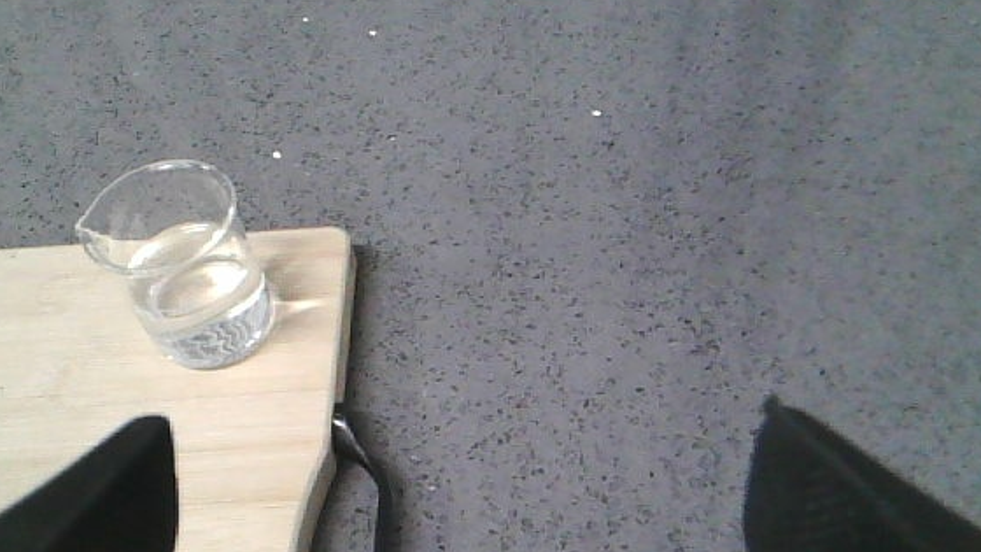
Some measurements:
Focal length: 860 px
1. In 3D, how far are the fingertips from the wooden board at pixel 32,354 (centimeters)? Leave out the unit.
25.9
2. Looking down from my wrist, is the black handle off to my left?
Yes
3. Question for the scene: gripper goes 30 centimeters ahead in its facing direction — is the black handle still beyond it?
No
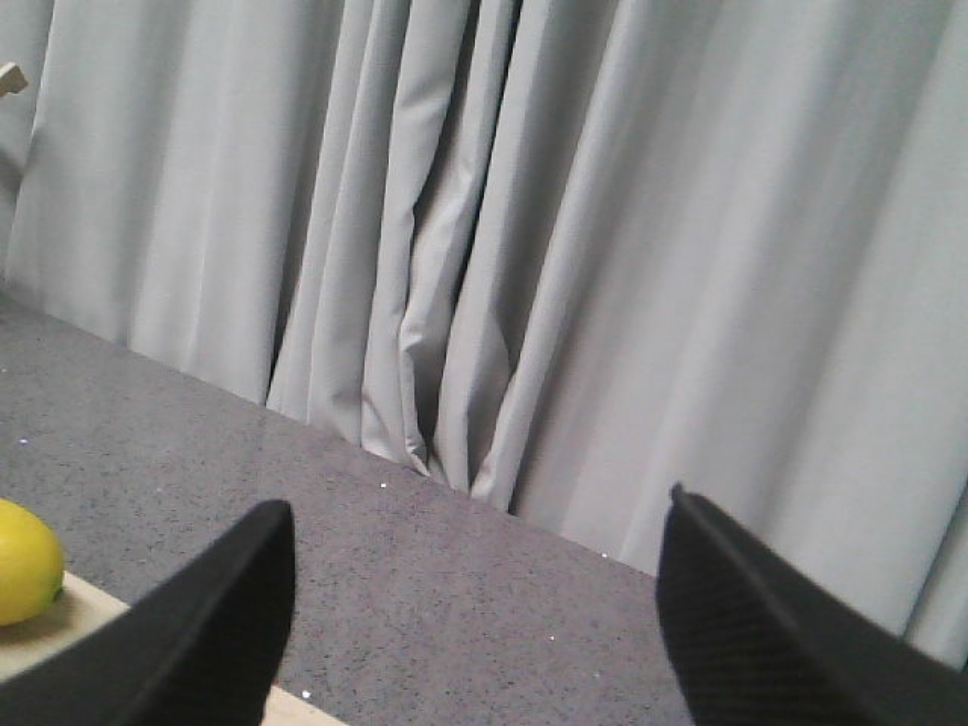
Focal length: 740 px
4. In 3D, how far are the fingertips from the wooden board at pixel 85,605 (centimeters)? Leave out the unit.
41.4
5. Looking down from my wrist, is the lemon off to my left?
Yes
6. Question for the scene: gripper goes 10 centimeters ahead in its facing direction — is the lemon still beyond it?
Yes
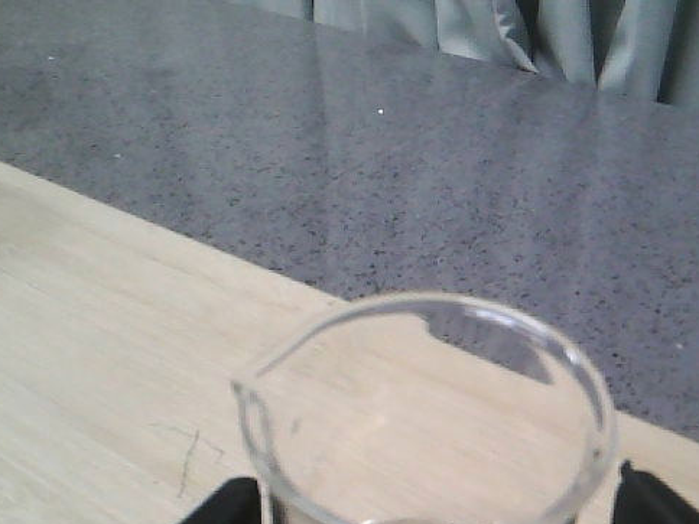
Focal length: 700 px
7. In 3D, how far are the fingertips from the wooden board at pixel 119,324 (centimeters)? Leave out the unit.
13.0
